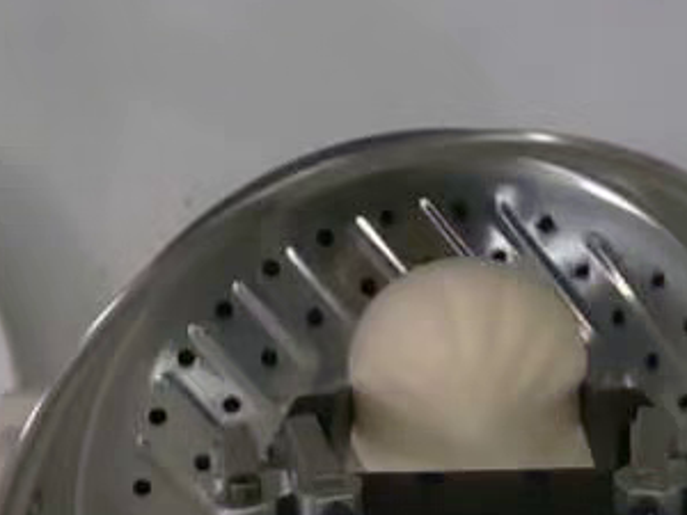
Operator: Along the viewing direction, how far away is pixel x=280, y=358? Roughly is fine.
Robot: Roughly 29cm.
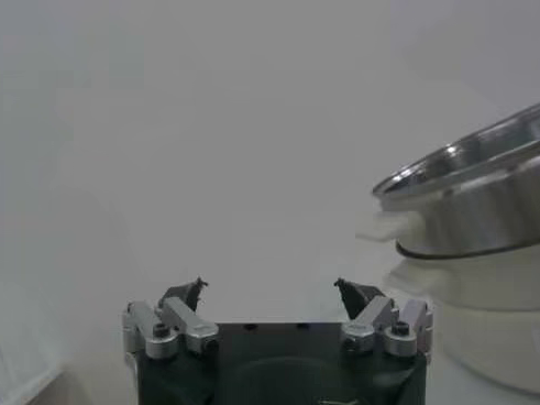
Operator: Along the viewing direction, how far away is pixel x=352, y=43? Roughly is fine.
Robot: Roughly 69cm.
